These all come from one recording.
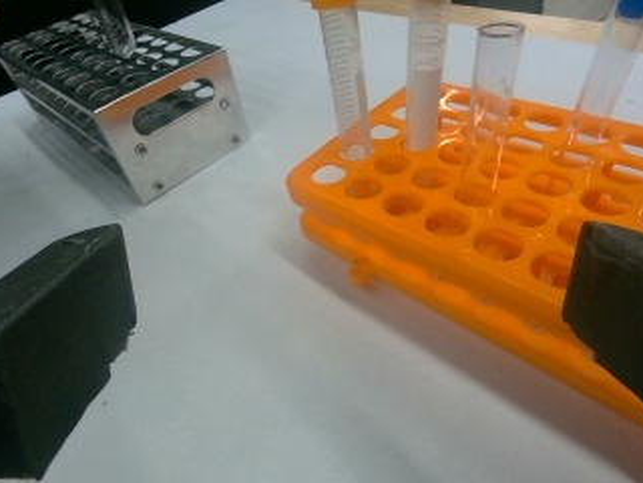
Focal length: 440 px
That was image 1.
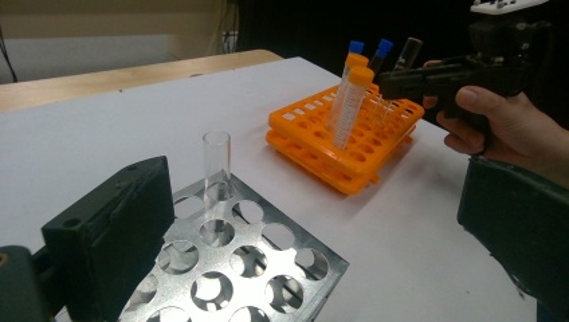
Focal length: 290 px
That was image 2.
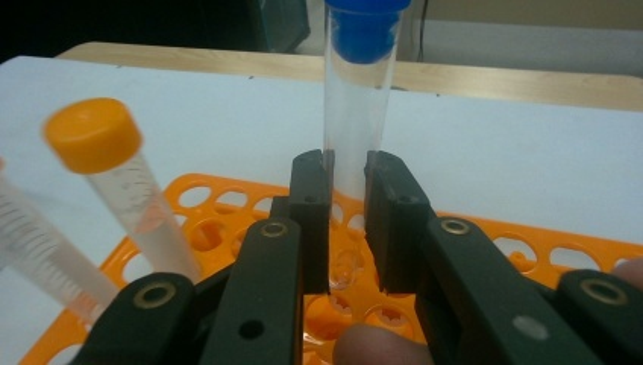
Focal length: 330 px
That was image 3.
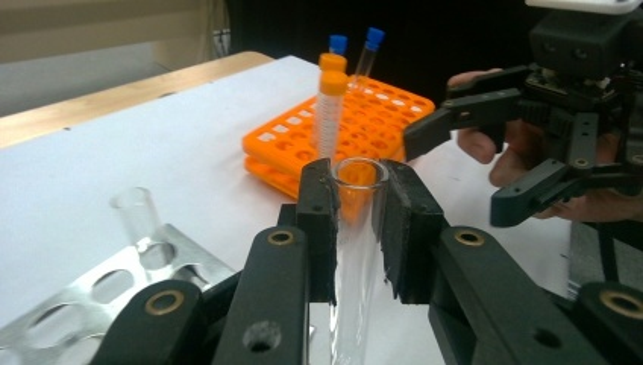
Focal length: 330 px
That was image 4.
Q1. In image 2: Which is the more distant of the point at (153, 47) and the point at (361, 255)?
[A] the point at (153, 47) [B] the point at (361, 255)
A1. [A]

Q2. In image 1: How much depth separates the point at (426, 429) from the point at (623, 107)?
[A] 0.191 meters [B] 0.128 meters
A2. [B]

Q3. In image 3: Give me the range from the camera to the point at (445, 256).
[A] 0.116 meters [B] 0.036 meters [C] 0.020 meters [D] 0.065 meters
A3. [D]

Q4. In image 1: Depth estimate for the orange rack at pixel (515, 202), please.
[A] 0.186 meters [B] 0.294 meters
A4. [A]

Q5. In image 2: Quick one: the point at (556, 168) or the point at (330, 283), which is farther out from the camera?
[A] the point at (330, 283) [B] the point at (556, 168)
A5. [B]

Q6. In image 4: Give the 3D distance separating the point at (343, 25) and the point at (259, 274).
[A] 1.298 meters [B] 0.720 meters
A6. [A]

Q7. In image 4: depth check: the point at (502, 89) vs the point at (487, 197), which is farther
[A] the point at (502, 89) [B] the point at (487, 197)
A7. [B]

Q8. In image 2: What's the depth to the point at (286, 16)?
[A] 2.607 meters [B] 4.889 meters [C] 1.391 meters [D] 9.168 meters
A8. [C]

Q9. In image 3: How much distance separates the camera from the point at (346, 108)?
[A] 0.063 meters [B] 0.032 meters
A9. [A]

